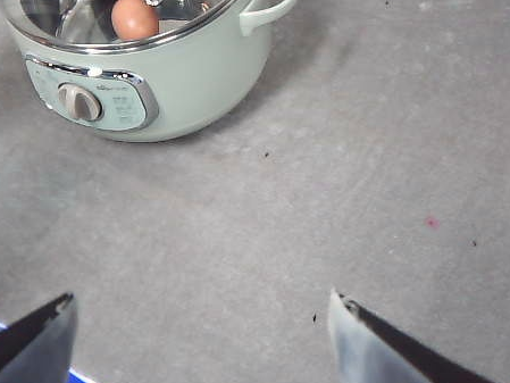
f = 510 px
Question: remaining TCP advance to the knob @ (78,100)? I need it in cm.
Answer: 33.2

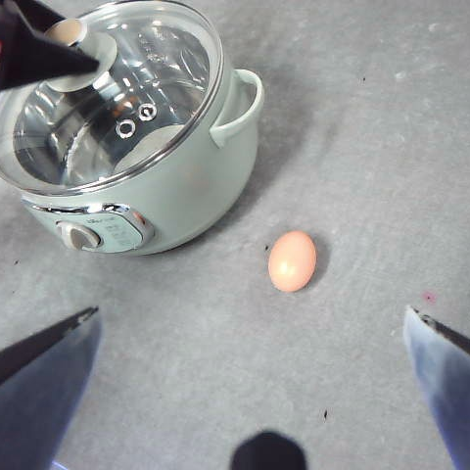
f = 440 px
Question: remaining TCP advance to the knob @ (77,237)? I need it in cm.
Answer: 26.7

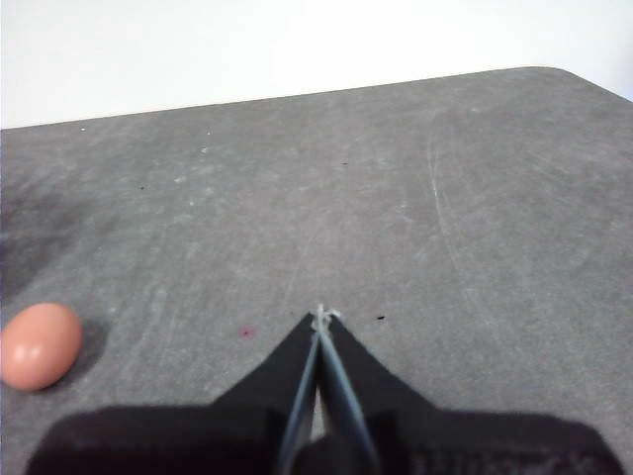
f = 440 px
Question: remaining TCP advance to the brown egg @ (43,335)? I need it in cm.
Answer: 11.8

